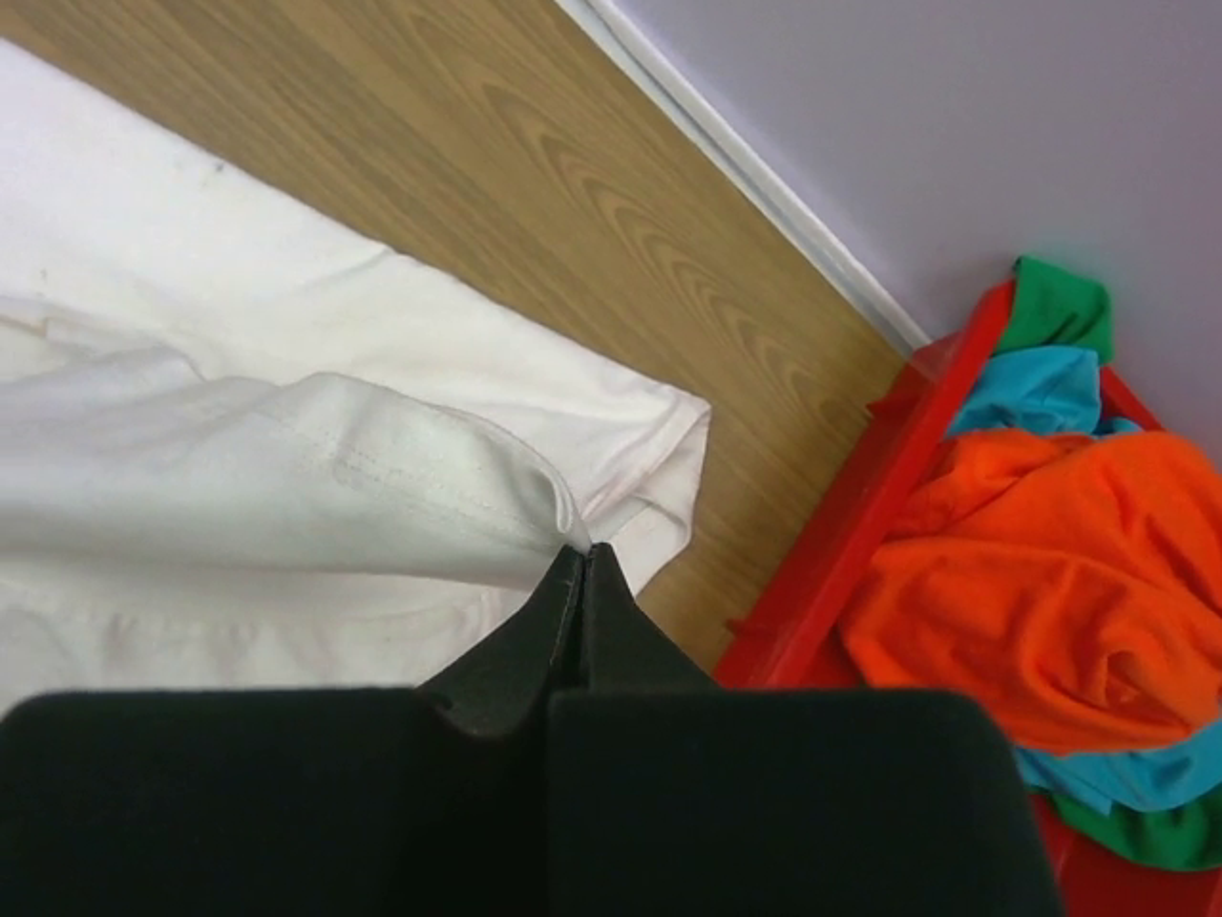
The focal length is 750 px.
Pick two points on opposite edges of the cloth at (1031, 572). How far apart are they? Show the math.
Physical span ~ 15.2 cm
Opposite edges: (1031, 434), (1031, 746)
Span in pixels = 746 - 434 = 312 px
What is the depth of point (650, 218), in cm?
38.9
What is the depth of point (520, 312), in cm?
35.9
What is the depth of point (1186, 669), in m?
0.301
